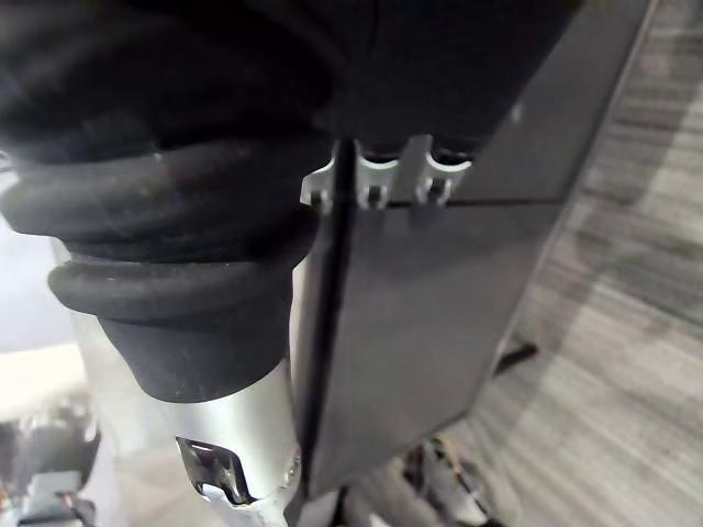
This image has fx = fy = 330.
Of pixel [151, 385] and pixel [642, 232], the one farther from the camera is pixel [642, 232].
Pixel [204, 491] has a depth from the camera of 9 cm.
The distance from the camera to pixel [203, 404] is 8 cm.
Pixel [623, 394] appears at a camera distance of 57 cm.
